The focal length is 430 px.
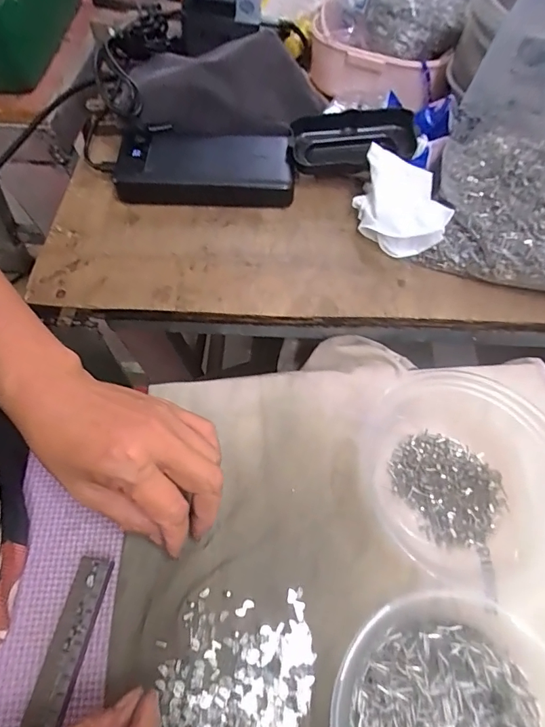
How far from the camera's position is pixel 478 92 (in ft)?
1.067

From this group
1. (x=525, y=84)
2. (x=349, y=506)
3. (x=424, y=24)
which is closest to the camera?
(x=349, y=506)

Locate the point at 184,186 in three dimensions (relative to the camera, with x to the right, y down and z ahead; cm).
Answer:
(-7.6, -15.4, 38.6)

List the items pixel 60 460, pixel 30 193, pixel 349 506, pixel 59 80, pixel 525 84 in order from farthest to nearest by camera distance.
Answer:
1. pixel 30 193
2. pixel 59 80
3. pixel 525 84
4. pixel 349 506
5. pixel 60 460

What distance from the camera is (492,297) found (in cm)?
34.8

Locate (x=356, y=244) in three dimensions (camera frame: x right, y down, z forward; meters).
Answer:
(0.074, -0.103, 0.379)

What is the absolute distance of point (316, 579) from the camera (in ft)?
0.871

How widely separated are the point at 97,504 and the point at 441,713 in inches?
8.39

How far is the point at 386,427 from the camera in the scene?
1.064ft

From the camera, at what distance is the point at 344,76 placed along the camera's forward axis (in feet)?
1.519

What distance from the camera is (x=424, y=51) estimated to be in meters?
0.414

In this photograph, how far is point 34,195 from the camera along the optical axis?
2.033ft

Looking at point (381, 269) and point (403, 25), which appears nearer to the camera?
point (381, 269)

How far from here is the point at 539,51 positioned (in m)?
0.312

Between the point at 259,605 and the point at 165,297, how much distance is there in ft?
0.755

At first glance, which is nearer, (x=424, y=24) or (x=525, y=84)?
(x=525, y=84)

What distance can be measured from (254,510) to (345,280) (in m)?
0.192

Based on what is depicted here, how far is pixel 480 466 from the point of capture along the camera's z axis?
12.07 inches

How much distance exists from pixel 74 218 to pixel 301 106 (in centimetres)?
23.7

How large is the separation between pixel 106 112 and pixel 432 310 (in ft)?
1.217

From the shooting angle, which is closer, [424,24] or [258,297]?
[258,297]

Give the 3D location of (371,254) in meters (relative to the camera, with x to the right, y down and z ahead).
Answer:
(0.085, -0.093, 0.372)

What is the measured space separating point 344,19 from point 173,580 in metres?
0.593
